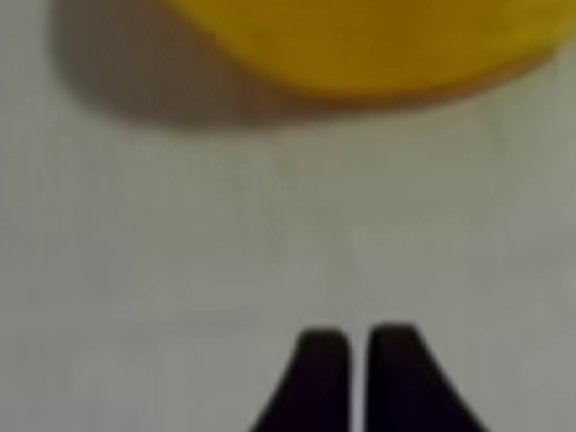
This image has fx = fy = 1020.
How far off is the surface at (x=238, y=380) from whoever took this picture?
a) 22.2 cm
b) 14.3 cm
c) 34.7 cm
c
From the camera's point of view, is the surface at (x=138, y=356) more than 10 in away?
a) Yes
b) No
a
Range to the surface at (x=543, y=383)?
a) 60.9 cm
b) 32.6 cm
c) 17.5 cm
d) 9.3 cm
b
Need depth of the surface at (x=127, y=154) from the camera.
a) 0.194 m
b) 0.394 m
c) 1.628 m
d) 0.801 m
b
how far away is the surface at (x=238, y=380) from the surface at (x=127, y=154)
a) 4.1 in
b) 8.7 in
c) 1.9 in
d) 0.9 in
a
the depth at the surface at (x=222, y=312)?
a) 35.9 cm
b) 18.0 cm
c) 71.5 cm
a
